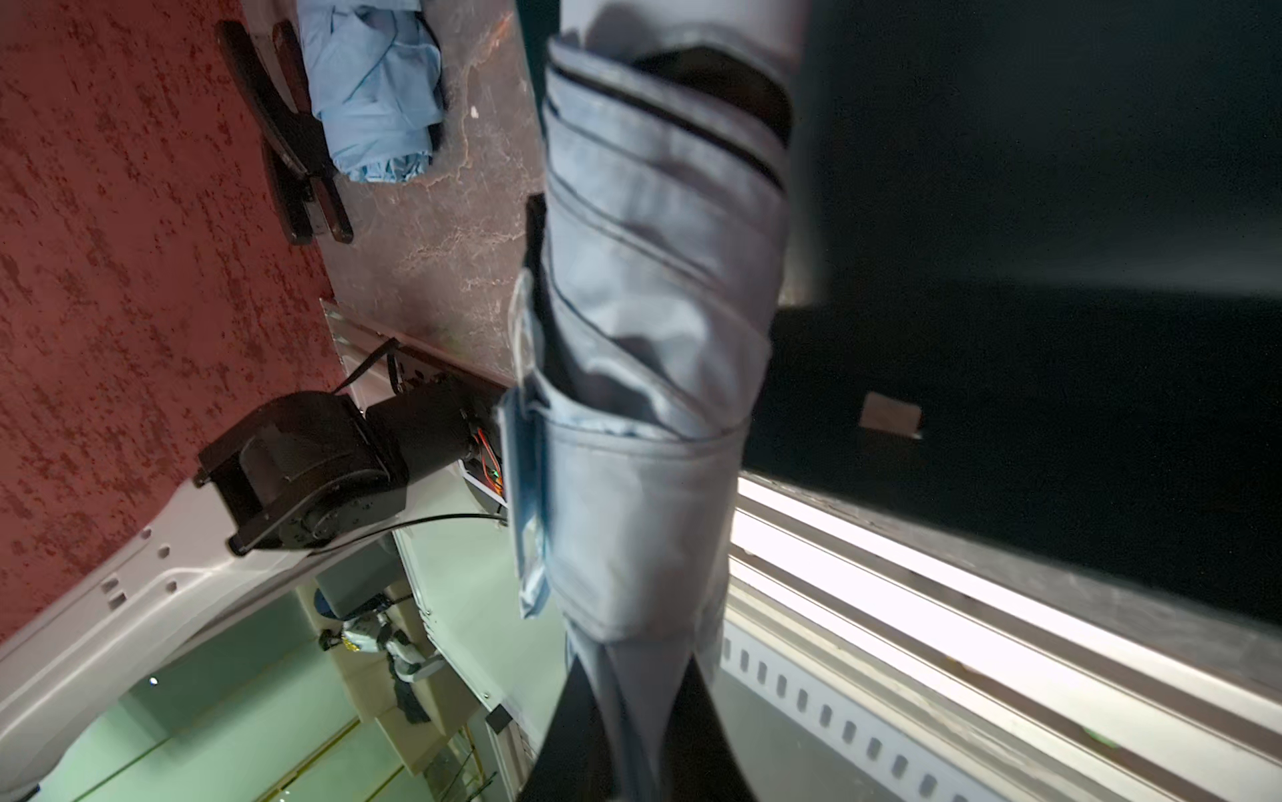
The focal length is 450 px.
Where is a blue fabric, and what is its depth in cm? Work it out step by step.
Location: (371, 57)
Opposite edges: (309, 92), (437, 86)
Span in pixels = √((437 - 309)² + (92 - 86)²) = 128 px
Actual span ≈ 6.5 cm
Distance = focal length × actual span / span in pixels = 450 × 6.5 / 128 = 22.9 cm
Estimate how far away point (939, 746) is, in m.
0.19
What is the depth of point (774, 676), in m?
0.24
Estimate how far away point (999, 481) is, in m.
0.10
